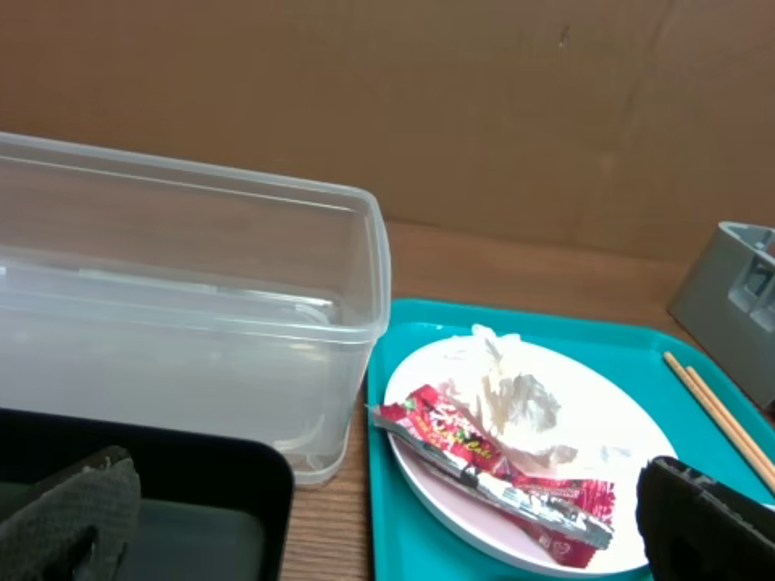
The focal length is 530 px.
The gripper is lined up with the teal tray at pixel (418, 551) once it moves 15 millimeters right and 164 millimeters down.
The approach depth from the fingertips to the teal tray at pixel (418, 551) is about 111 millimeters.
